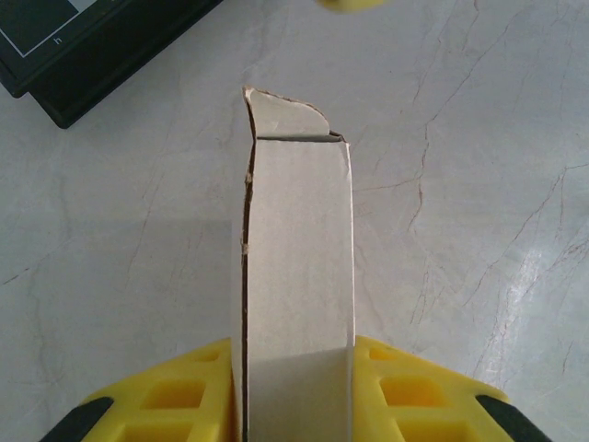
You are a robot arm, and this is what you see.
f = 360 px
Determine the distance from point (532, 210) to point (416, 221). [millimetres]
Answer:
69
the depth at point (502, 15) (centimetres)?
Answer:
23.7
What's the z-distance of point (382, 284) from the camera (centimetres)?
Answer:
20.8
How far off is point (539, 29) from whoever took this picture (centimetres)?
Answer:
23.3
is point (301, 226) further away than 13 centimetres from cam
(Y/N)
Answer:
N.
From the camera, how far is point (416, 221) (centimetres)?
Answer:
21.4
